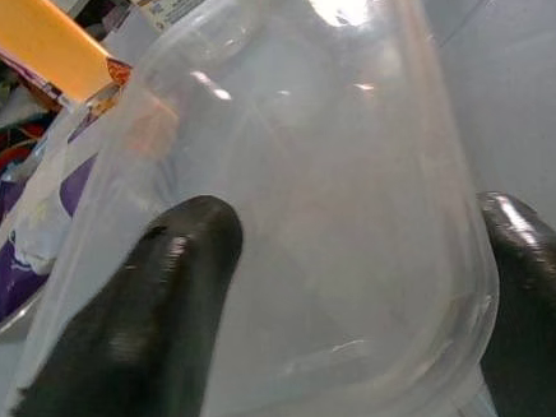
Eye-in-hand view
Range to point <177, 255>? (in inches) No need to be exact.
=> 3 inches
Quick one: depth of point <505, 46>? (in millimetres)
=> 154 millimetres
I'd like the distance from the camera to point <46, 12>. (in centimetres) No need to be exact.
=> 33 centimetres
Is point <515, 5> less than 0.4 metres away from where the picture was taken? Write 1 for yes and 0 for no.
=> 1
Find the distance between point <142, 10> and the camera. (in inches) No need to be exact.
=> 10 inches
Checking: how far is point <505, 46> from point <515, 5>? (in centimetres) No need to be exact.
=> 2 centimetres
